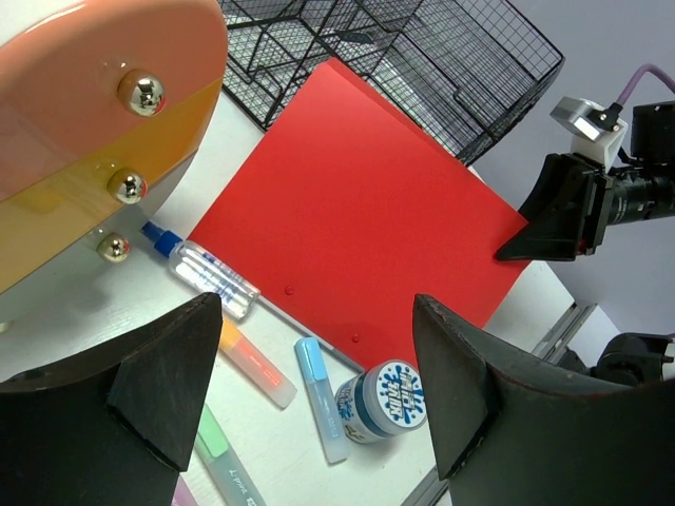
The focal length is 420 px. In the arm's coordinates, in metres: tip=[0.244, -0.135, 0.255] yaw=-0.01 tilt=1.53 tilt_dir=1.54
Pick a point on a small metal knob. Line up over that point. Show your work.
Small metal knob: at (139, 90)
Spot straight below the gripper: (166, 441)
Offset right in the image ≈ -0.086 m
Offset up in the image ≈ 0.114 m
Image right, in the arm's axes = (cos(yaw), sin(yaw)) = (cos(-0.01), sin(-0.01)) = (1.000, -0.010)
Image up, in the arm's axes = (-sin(yaw), cos(yaw)) = (0.010, 1.000)
Move = offset right * image right + offset up * image up = -0.086 * (1.000, -0.010) + 0.114 * (0.010, 1.000) = (-0.085, 0.115) m
Goal = tip + move = (0.244, -0.135) + (-0.085, 0.115) = (0.159, -0.020) m
Distance to move = sqrt((-0.085)^2 + 0.115^2) = 0.143 m
Already lined up (within 0.02 m)? 0.143 >= 0.02, so no
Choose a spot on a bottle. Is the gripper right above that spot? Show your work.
Bottle: at (193, 264)
Spot straight below the gripper: (166, 441)
Offset right in the image ≈ -0.016 m (measured parallel to the ground, though from here the point appears right of the landing spot)
Offset up in the image ≈ 0.151 m
Image right, in the arm's axes = (cos(yaw), sin(yaw)) = (cos(-0.01), sin(-0.01)) = (1.000, -0.010)
Image up, in the arm's axes = (-sin(yaw), cos(yaw)) = (0.010, 1.000)
Move = offset right * image right + offset up * image up = -0.016 * (1.000, -0.010) + 0.151 * (0.010, 1.000) = (-0.014, 0.151) m
Goal = tip + move = (0.244, -0.135) + (-0.014, 0.151) = (0.230, 0.016) m
Distance to move = sqrt((-0.014)^2 + 0.151^2) = 0.152 m
Lined up (within 0.02 m)? 0.152 >= 0.02, so no
